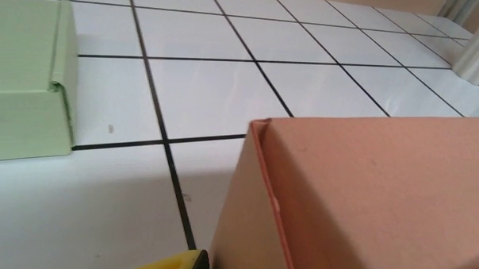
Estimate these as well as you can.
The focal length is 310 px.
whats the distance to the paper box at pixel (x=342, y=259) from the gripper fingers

0.043 m

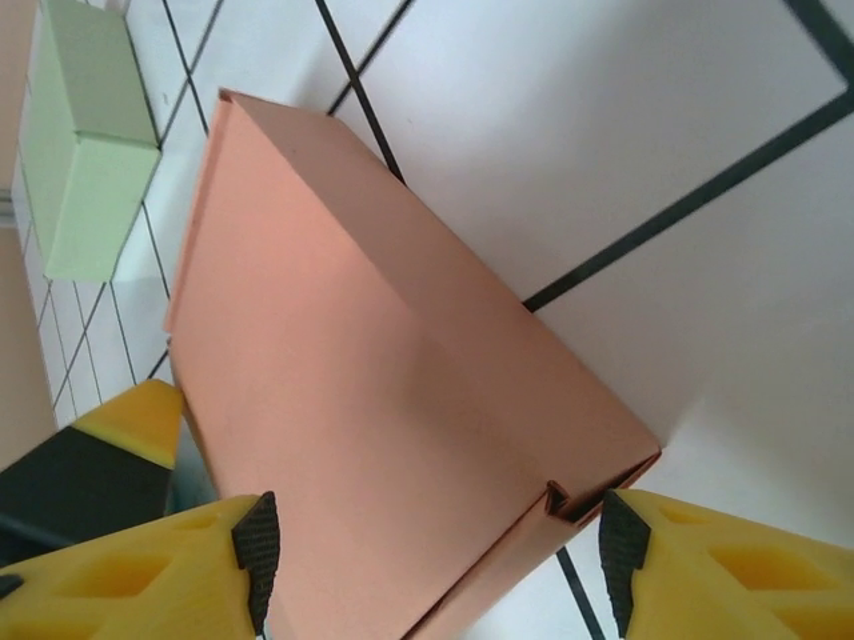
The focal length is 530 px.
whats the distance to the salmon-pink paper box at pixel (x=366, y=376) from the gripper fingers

0.041 m

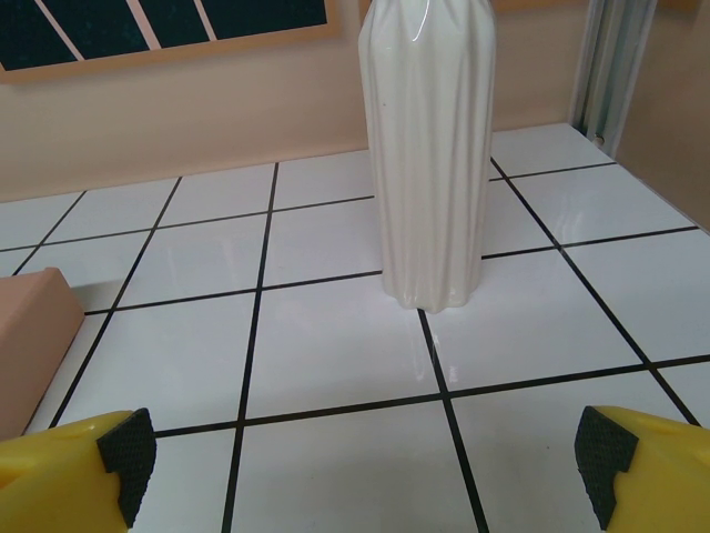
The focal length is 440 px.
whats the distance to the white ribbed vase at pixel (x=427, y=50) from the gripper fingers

0.142 m

